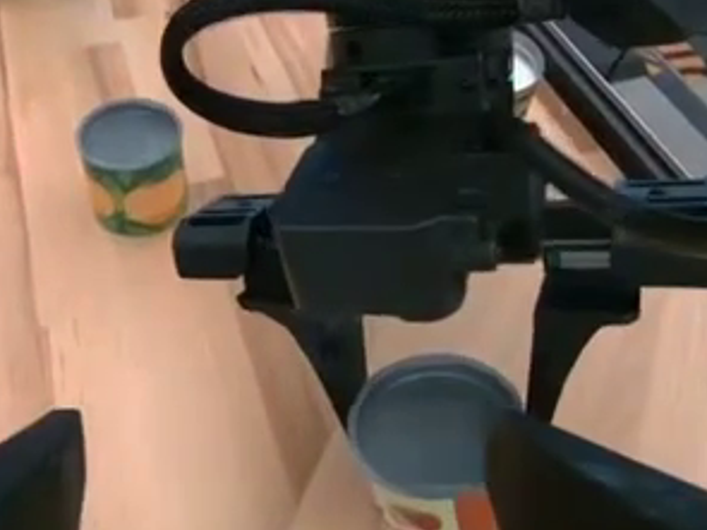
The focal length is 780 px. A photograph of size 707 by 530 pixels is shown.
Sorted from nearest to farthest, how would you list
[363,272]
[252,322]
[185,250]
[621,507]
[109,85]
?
[621,507] → [363,272] → [185,250] → [252,322] → [109,85]

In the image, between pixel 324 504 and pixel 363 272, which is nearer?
pixel 363 272

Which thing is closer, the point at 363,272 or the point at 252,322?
the point at 363,272

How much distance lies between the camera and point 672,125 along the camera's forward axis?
1.982m

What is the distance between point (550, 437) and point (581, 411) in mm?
301

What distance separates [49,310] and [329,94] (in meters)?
0.261

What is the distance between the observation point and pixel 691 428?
0.387 metres

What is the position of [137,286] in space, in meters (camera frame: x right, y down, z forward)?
(-0.129, 0.013, 0.455)

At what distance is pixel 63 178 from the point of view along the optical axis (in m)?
0.507

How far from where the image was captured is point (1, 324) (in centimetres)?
42.6

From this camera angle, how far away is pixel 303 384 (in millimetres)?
423

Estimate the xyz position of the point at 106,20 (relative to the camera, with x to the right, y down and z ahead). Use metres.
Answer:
(-0.203, -0.201, 0.630)

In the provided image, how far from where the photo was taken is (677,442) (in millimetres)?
381

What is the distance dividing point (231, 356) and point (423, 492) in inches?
6.85

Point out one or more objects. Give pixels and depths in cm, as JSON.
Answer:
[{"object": "can", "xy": [434, 464], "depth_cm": 29.5}]

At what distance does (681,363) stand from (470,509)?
0.564 feet

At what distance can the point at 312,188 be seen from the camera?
23.0cm

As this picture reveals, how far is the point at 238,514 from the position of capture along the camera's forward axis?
371 mm
